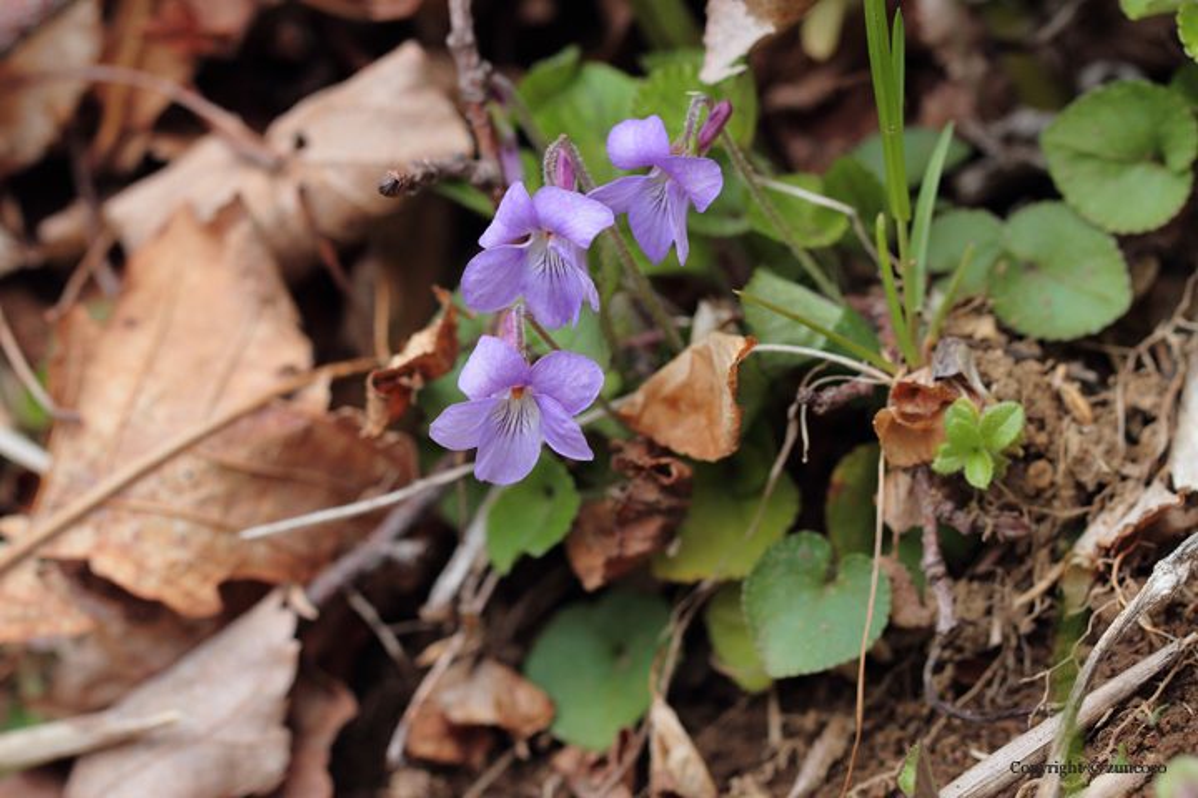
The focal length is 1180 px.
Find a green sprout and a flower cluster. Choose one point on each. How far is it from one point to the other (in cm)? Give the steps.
Green sprout: at (979, 441), depth ≈ 12.1 cm
Flower cluster: at (563, 286), depth ≈ 11.7 cm
Gap across the image ≈ 4.5 cm
Depth gap = 12.1 - 11.7 = 0.4 cm
Total distance = √(gap across the image² + depth gap²) = √(4.5² + 0.4²) = 4.5 cm
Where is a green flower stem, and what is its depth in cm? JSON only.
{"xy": [626, 255], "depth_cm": 12.8}
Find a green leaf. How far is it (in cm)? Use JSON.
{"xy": [598, 665], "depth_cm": 16.1}
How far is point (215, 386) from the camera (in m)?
0.164
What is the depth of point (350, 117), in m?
0.176
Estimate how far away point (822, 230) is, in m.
0.149
